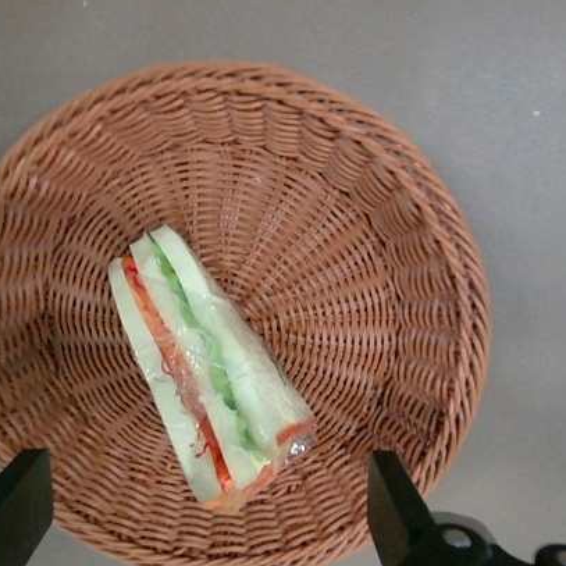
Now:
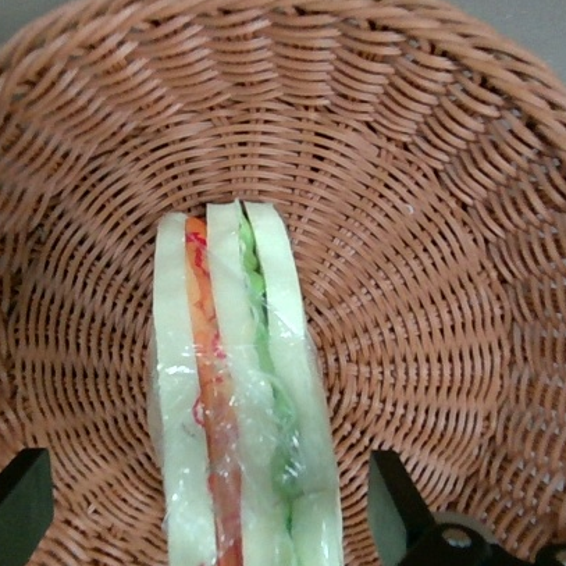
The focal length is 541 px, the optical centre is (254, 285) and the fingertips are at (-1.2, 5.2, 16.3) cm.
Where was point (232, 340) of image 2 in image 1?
[168, 318]
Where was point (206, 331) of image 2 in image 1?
[154, 321]
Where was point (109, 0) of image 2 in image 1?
[42, 129]
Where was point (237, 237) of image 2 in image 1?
[152, 257]
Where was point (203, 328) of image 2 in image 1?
[152, 320]
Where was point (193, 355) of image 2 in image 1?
[152, 338]
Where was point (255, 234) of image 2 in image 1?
[162, 249]
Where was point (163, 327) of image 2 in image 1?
[130, 329]
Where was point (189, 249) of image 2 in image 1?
[129, 278]
